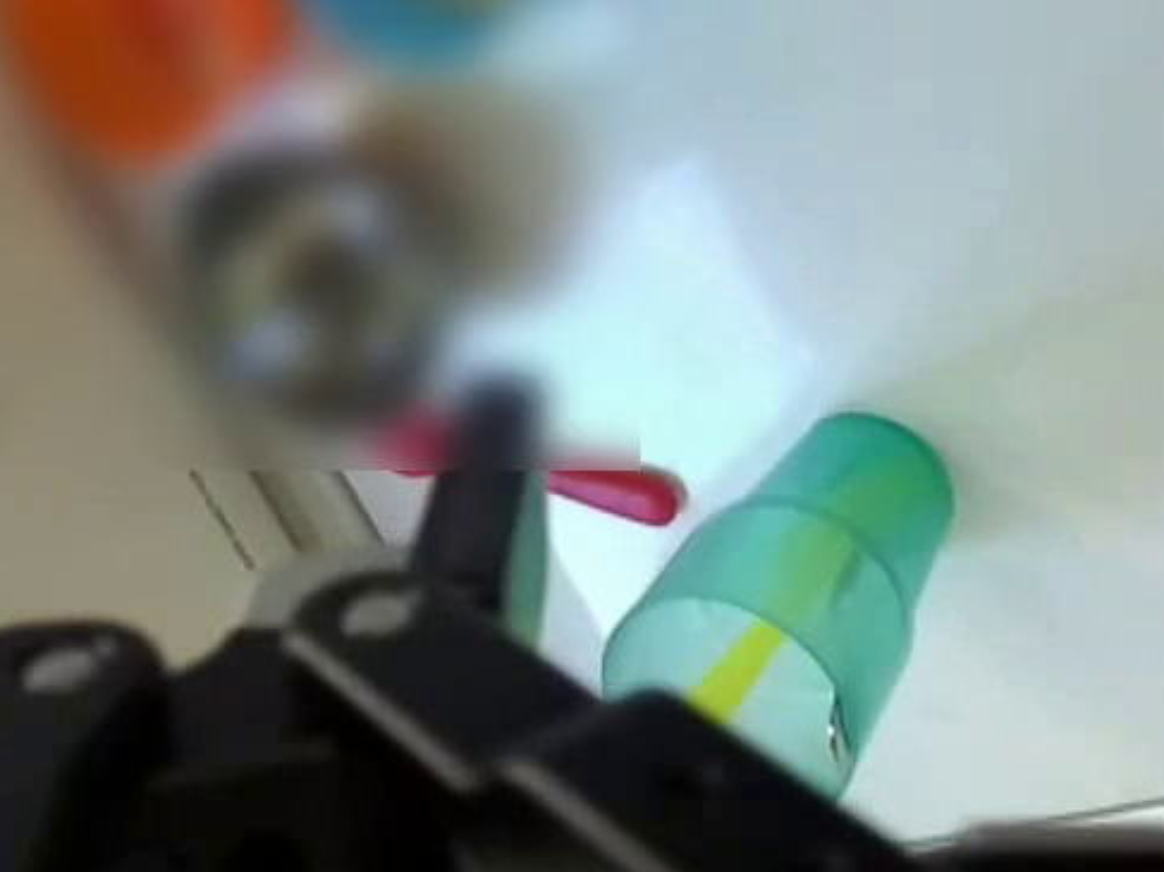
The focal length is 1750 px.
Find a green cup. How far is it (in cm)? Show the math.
Pixel: (766, 631)
Endpoints: (695, 531), (911, 634)
Size in pixels = √((911 − 695)² + (634 − 531)²) = 239 px
Physical size ≈ 7.7 cm
Distance = focal length × physical size ÷ size in pixels = 1750 × 7.7 ÷ 239 = 56.4 cm
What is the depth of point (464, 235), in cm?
69.4
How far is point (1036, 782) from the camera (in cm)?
67.3
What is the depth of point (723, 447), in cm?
67.4
